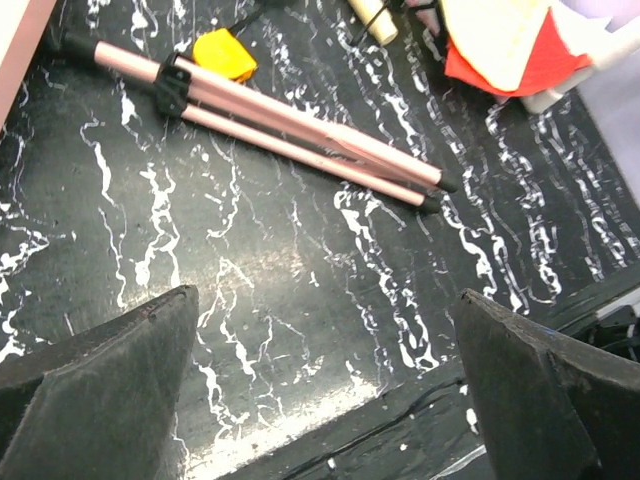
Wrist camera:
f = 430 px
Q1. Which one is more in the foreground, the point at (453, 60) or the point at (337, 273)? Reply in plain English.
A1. The nearer one is the point at (337, 273).

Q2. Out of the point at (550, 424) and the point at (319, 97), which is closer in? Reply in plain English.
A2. The point at (550, 424) is closer to the camera.

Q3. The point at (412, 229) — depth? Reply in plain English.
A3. Roughly 50.5 cm from the viewpoint.

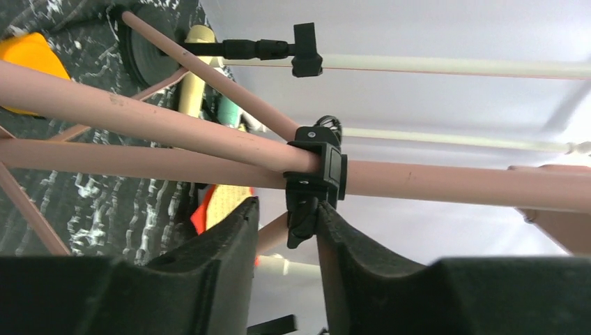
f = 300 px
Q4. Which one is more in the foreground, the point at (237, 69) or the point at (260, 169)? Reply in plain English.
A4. The nearer one is the point at (260, 169).

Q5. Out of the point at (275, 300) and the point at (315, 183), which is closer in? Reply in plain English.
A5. The point at (315, 183) is closer to the camera.

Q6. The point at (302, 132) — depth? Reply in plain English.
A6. Roughly 17.8 cm from the viewpoint.

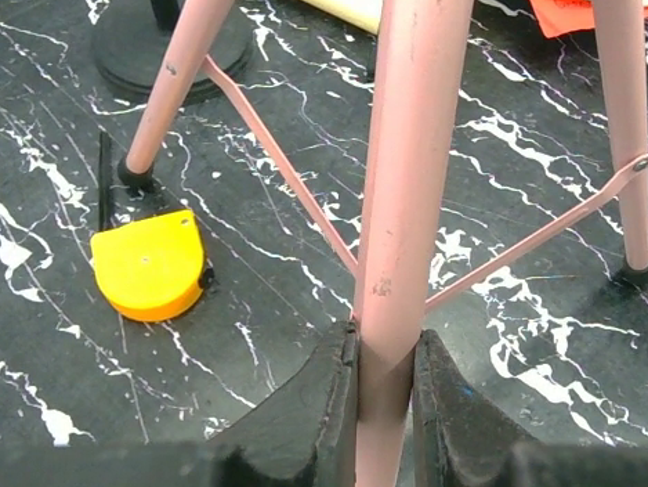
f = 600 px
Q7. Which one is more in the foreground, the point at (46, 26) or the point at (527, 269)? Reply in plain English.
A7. The nearer one is the point at (527, 269).

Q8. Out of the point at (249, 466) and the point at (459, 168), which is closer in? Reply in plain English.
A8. The point at (249, 466) is closer to the camera.

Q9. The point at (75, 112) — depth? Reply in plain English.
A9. Roughly 41.4 cm from the viewpoint.

